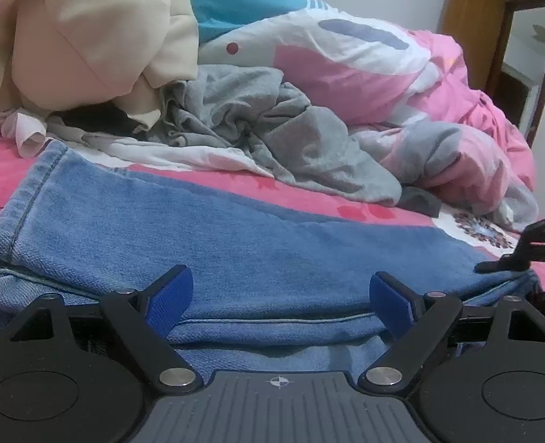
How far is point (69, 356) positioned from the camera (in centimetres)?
6.5

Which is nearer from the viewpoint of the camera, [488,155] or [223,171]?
[223,171]

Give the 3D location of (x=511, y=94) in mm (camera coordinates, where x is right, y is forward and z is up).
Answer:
(1953, 2234, 998)

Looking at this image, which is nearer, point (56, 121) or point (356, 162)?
point (56, 121)

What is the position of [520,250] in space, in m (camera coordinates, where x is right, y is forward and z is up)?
(0.225, 0.260, -0.031)

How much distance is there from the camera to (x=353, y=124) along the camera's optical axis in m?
0.639

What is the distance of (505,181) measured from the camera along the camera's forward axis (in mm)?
570

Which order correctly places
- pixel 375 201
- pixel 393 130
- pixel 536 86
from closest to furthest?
pixel 375 201 → pixel 393 130 → pixel 536 86

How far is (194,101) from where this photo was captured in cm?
44.8

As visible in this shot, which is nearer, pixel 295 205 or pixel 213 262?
pixel 213 262

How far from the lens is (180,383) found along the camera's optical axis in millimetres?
64

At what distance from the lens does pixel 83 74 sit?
0.322 m

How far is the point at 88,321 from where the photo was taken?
86mm

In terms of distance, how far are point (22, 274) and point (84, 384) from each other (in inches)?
3.27

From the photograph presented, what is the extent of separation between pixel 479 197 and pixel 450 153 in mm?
131

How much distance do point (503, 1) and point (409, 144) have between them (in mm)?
2778

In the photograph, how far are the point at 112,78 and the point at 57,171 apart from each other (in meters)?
0.214

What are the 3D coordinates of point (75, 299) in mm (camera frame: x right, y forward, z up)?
(-78, 122, -32)

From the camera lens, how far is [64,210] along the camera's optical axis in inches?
6.23

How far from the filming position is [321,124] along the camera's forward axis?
1.622 feet

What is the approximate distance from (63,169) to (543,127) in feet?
8.066

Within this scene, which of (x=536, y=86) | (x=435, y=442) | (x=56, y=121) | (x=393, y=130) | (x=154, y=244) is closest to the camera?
(x=435, y=442)

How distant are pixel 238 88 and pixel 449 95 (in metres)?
0.608
